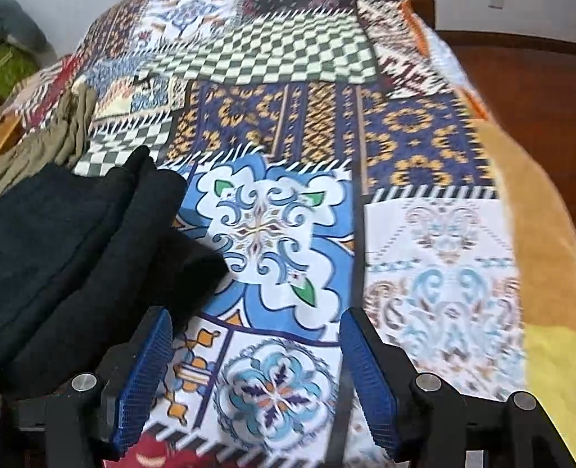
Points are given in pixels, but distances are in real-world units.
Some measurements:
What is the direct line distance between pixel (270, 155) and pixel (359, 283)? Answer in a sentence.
Pixel (270, 155) and pixel (359, 283) sit about 0.125 m from each other.

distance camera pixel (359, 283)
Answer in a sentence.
Measured from the camera, pixel (359, 283) is 0.202 m away.

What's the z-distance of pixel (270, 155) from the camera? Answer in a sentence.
The distance from the camera to pixel (270, 155) is 0.267 m.

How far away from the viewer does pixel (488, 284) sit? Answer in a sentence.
In camera coordinates, pixel (488, 284) has a depth of 0.182 m.

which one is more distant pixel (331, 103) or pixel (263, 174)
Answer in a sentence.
Measured from the camera, the farther of pixel (331, 103) and pixel (263, 174) is pixel (331, 103).

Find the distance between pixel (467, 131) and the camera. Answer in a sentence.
Looking through the camera, pixel (467, 131) is about 0.245 m away.

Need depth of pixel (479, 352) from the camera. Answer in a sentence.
The distance from the camera to pixel (479, 352) is 0.159 m.

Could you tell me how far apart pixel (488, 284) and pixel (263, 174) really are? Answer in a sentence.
The vector from pixel (488, 284) to pixel (263, 174) has a length of 0.167 m.

